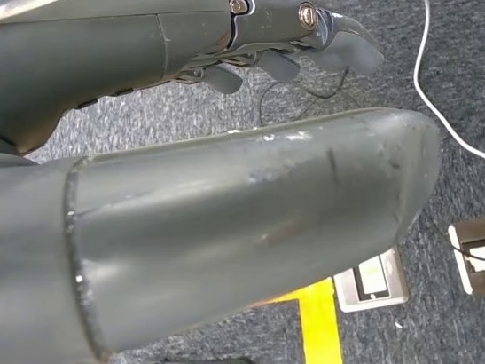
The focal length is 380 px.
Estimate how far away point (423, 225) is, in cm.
67.5
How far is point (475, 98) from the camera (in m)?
0.718
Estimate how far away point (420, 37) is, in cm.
77.2
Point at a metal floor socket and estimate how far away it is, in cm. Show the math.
Location: (370, 286)
Endpoints: (335, 290), (403, 274)
Apparent size = √((403 − 335)² + (290 − 274)²) = 70 px
Real size ≈ 12.1 cm
Distance from the camera = focal length × real size ÷ apparent size = 380 × 12.1 ÷ 70 = 65.7 cm
